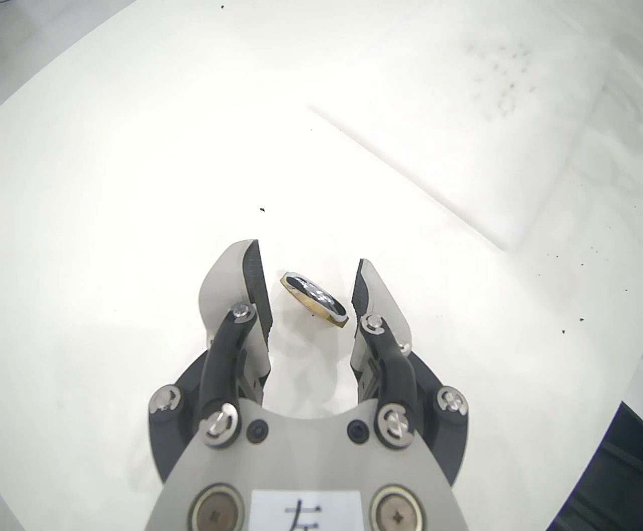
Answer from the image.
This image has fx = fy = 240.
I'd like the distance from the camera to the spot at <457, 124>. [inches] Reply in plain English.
Looking through the camera, the spot at <457, 124> is about 7.8in away.
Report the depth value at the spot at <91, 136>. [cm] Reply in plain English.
The spot at <91, 136> appears at a camera distance of 19.1cm.
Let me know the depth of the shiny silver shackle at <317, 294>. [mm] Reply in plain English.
From the viewpoint of this photo, the shiny silver shackle at <317, 294> is 137mm away.
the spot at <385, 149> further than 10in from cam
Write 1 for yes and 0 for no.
0
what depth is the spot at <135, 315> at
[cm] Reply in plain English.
The estimated depth of the spot at <135, 315> from the camera is 16.3cm.
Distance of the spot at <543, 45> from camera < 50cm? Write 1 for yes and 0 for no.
1
